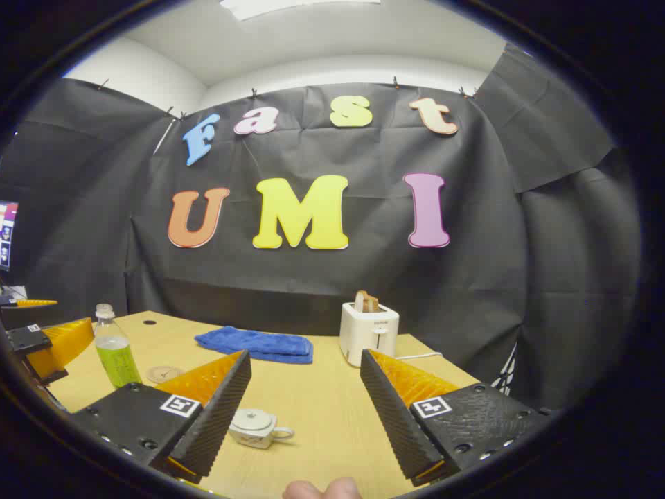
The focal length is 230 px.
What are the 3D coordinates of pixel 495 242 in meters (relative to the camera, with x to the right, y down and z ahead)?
(0.654, -0.035, 0.700)

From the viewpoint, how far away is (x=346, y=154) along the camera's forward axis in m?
0.83

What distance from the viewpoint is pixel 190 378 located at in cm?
8.4

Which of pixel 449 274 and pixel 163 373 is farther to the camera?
pixel 449 274

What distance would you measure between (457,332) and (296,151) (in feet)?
3.50

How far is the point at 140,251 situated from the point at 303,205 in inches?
34.80

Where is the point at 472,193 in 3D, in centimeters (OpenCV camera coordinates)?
(56.6, -25.3, 72.5)

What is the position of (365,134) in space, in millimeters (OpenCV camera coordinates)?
(155, -563, 832)

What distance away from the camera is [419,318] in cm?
75.7

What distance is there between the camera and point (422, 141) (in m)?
0.79

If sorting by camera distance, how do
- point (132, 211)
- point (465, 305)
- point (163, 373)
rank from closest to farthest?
point (163, 373) → point (465, 305) → point (132, 211)

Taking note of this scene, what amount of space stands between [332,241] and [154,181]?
3.522 ft

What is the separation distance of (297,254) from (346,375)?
19.54 inches

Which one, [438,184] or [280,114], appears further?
[280,114]

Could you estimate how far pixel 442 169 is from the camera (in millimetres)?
746

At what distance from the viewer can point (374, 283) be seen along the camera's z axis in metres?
0.76

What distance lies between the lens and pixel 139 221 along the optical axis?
2.644 ft

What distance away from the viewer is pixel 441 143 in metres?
0.77

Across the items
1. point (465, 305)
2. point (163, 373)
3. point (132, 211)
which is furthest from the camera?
point (132, 211)

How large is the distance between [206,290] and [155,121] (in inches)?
53.30

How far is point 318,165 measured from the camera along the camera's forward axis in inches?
32.73

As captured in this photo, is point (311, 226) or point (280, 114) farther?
point (280, 114)

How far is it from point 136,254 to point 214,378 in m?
1.18
